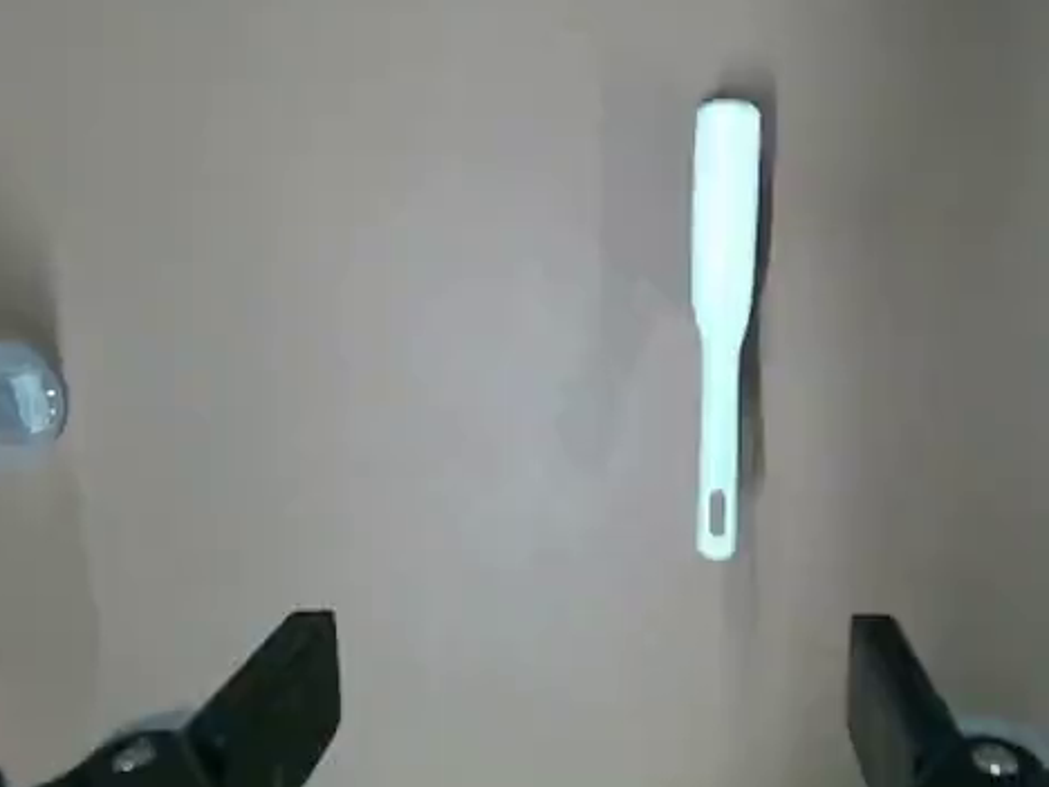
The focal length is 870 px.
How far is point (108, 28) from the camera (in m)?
0.587
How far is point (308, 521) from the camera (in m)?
0.640
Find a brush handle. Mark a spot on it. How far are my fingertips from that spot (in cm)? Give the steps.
Where the fingertips would meet: at (598, 628), depth ≈ 15.6 cm
Brush handle: at (718, 489), depth ≈ 53.6 cm
Ahead = object depth - fingertip depth = 53.6 - 15.6 = 38.0 cm
Right of the fingertips ≈ 5.3 cm
Down from the fingertips ≈ 3.8 cm
Total distance = √(ahead² + right² + down²) = √(38.0² + 5.3² + 3.8²) = 38.6 cm
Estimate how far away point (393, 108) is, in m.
0.582
